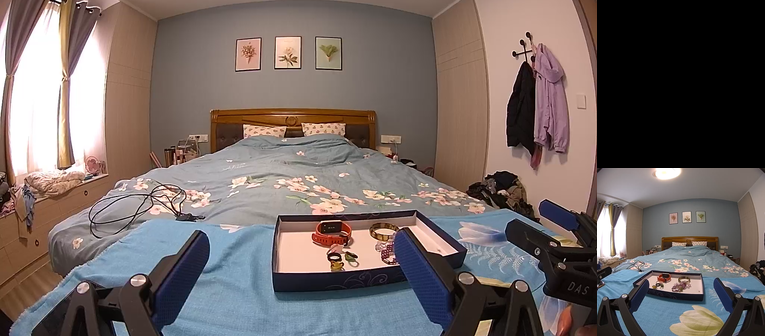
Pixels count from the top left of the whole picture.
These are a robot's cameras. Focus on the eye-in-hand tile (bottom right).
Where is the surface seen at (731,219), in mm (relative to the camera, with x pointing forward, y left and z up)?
(2031, -1614, 1069)

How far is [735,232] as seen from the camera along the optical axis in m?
2.06

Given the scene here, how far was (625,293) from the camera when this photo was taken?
24.3 cm

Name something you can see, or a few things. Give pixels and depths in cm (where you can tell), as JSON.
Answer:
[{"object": "gold bangle", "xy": [684, 279]}, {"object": "shallow blue box", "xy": [701, 282]}, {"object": "orange watch", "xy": [664, 277]}, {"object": "blue blanket", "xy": [659, 314], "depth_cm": 17.2}, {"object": "purple beaded bracelet", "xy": [679, 286]}]

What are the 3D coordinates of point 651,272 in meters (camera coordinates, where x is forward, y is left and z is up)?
(0.450, 0.178, -0.124)

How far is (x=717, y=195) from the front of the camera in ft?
6.01

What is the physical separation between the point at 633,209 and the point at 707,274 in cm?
306.4

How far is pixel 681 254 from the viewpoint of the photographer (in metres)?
1.48

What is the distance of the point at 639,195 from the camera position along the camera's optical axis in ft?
5.51

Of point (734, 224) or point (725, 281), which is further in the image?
point (734, 224)

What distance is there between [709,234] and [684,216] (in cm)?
95.5

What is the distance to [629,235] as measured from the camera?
7.250 feet

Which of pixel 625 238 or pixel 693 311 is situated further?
pixel 625 238

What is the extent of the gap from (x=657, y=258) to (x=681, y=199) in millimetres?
2236

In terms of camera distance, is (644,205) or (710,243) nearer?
(710,243)

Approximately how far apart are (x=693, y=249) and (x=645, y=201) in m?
2.31

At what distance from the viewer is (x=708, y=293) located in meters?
0.27

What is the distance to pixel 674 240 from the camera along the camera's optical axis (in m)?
2.47
